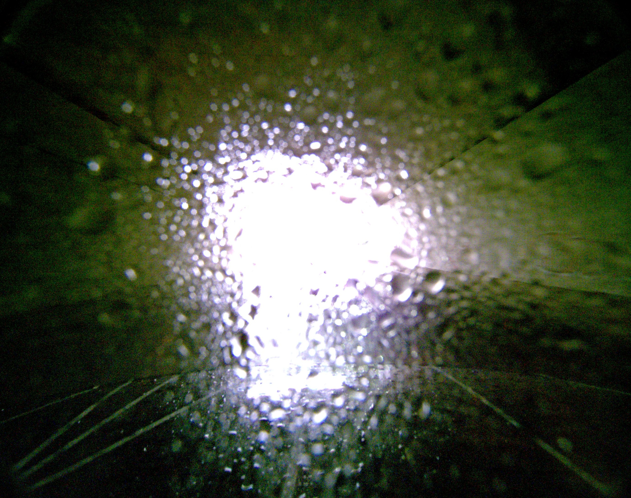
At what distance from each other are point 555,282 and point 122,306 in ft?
42.4

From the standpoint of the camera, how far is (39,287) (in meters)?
5.22

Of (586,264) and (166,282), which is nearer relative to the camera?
(586,264)

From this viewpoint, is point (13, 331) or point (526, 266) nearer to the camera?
point (13, 331)

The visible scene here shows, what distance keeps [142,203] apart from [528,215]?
45.8 feet

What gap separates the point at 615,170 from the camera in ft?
18.0

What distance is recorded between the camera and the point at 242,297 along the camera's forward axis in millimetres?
7376

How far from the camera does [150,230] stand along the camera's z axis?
8.71 m

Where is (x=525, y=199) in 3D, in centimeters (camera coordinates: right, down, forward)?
(745, -186, 790)

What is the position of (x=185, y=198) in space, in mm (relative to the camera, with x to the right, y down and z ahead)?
(-6523, -2652, 11020)

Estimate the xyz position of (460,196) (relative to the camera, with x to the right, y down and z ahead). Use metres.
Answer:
(7.45, -2.84, 11.47)

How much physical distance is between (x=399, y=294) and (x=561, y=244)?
498 cm

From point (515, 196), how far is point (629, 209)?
10.9ft

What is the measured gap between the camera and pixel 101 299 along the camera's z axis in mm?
6675

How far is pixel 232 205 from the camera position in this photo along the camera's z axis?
17120mm

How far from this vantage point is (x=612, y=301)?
5.56 m

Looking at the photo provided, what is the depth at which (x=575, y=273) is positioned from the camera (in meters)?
6.39

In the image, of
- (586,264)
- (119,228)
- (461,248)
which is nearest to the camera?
(586,264)

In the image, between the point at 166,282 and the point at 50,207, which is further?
the point at 166,282

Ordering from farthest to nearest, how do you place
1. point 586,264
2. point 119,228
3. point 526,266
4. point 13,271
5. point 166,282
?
point 166,282 > point 526,266 > point 119,228 > point 586,264 > point 13,271

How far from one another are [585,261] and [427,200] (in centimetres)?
965

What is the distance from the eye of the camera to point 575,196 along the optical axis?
6.39m

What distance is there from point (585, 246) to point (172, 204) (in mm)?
14646
